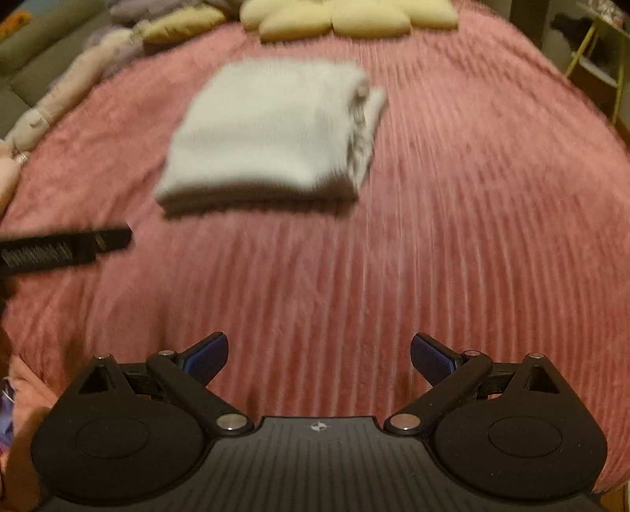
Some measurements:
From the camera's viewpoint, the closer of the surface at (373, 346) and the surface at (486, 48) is the surface at (373, 346).
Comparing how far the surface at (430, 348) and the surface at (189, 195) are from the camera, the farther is the surface at (189, 195).
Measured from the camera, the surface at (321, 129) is 22.8 cm away.
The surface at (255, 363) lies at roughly 18.8 cm from the camera.
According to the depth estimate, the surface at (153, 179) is 29.9 cm from the camera.
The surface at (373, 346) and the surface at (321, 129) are 17.5 cm apart.
